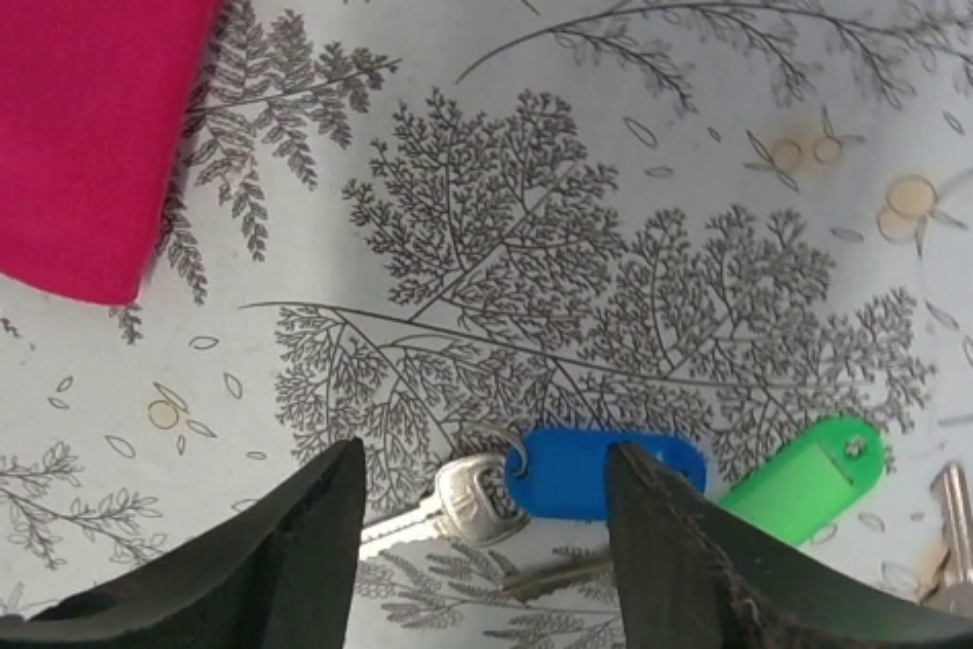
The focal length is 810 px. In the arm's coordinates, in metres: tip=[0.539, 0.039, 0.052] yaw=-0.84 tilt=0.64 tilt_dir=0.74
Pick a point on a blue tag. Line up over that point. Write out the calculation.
Blue tag: pixel (561, 481)
Going straight down, the gripper lands at: (490, 388)
Error right in the picture ≈ 0.017 m
Error up in the picture ≈ -0.022 m
Picture right, in the arm's axes = (cos(yaw), sin(yaw)) = (cos(-0.84), sin(-0.84)) = (0.667, -0.745)
Picture up, in the arm's axes = (-sin(yaw), cos(yaw)) = (0.745, 0.667)
Move = error right × picture right + error up × picture up = 0.017 × (0.667, -0.745) + (-0.022) × (0.745, 0.667) = (-0.005, -0.027) m
New position = tip + move = (0.539, 0.039) + (-0.005, -0.027) = (0.534, 0.012) m
Length of the move = √((-0.005)² + (-0.027)²) = 0.027 m
Already lined up (within 0.02 m)? 0.027 ≥ 0.02, so no
